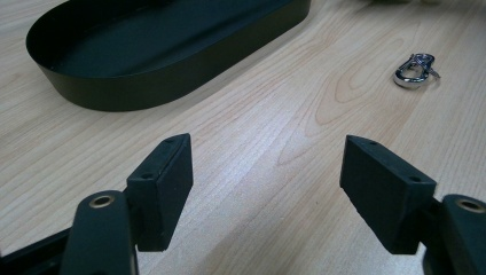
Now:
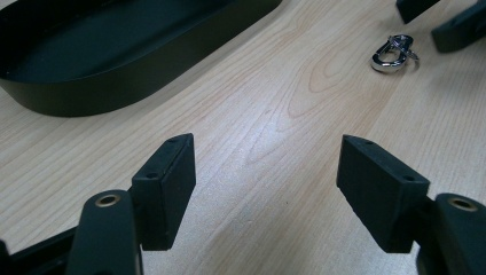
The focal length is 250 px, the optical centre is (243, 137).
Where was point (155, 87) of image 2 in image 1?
[189, 88]
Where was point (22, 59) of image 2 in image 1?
[64, 55]
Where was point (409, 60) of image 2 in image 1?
[431, 77]
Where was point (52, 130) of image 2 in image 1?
[93, 122]
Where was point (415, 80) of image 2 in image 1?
[436, 97]
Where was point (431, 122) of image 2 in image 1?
[452, 136]
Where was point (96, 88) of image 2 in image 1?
[139, 86]
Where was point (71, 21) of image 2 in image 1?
[109, 23]
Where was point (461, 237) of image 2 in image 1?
on the gripper
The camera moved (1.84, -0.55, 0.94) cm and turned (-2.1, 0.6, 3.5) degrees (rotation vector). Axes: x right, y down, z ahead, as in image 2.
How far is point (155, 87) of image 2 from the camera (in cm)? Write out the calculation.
In image 1: (189, 88)
Lens distortion: small
Without the rotation = (189, 88) rotated by (2.1, -0.6, -3.5) degrees = (183, 82)
Shift in x = 183 − 155 = 28 px
Pixels from centre = 183 − 243 = -60 px
Depth = (focal length × move right − pixels from centre × move ahead) ÷ shift = (250 × 1.84 − (-60) × 0.94) ÷ 28 = (460 − (-56.4)) ÷ 28 = 516.4 ÷ 28 = 18.4 cm
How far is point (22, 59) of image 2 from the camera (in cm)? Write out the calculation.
In image 1: (64, 55)
Lens distortion: small
Without the rotation = (64, 55) rotated by (2.1, -0.6, -3.5) degrees = (53, 56)
Shift in x = 53 − 22 = 31 px
Pixels from centre = 53 − 243 = -190 px
Depth = (focal length × move right − pixels from centre × move ahead) ÷ shift = (250 × 1.84 − (-190) × 0.94) ÷ 31 = (460 − (-178.6)) ÷ 31 = 638.6 ÷ 31 = 20.6 cm
